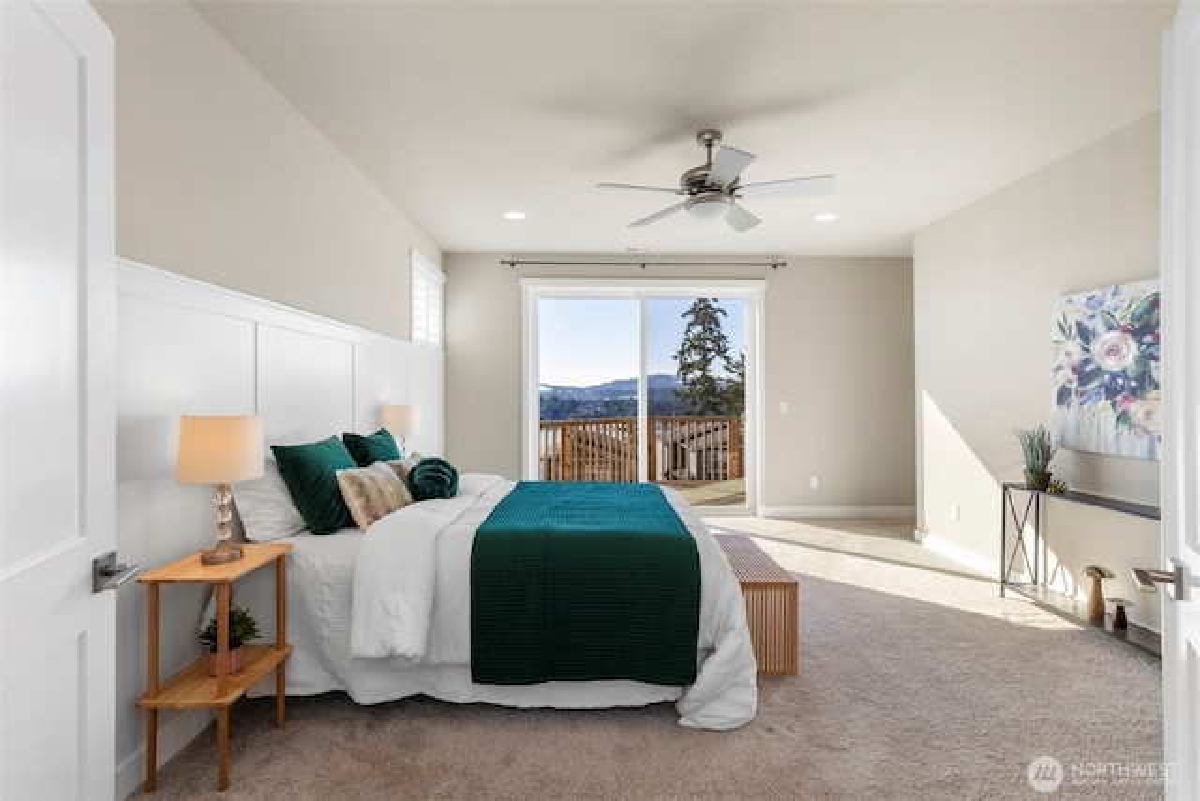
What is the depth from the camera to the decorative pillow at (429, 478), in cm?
299.0
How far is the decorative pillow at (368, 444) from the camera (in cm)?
309.8
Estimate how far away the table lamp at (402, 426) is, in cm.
384.0
